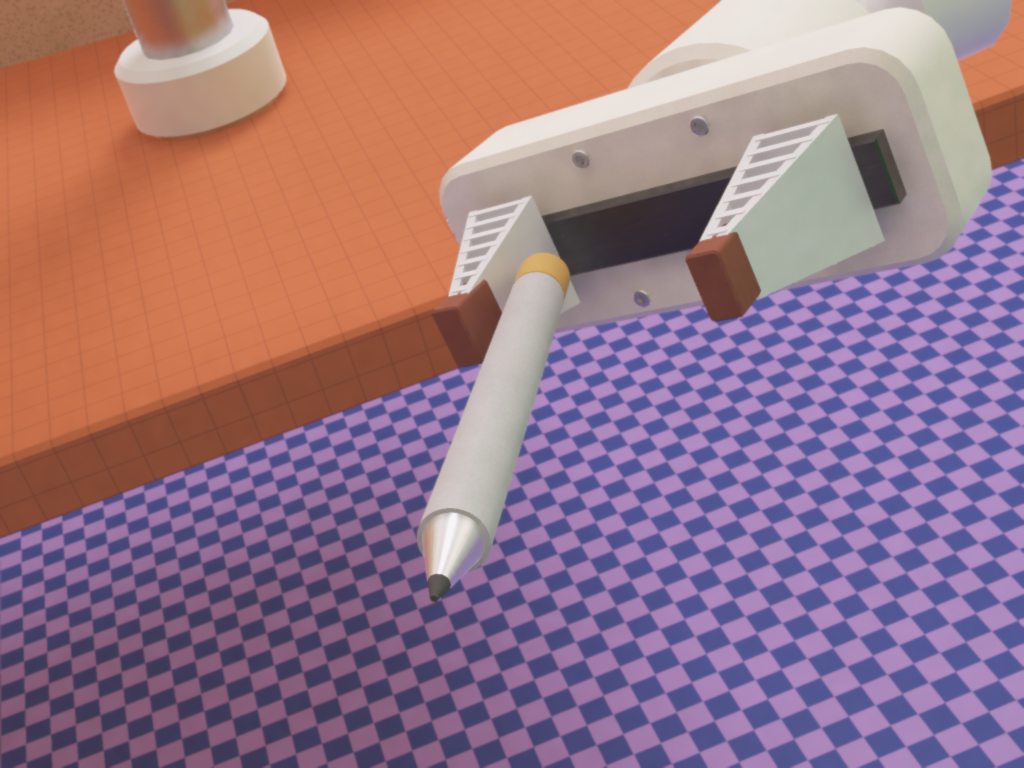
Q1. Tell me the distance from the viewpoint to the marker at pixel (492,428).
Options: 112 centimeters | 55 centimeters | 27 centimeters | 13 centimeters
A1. 27 centimeters

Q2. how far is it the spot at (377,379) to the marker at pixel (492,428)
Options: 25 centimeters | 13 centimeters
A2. 25 centimeters

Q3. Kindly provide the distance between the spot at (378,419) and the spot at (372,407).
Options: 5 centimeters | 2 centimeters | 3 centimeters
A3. 3 centimeters

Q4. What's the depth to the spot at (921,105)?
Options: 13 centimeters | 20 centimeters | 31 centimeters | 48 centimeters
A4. 31 centimeters

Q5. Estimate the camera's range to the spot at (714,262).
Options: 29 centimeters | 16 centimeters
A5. 29 centimeters

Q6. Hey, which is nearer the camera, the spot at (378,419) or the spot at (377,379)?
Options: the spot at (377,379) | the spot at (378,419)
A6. the spot at (377,379)

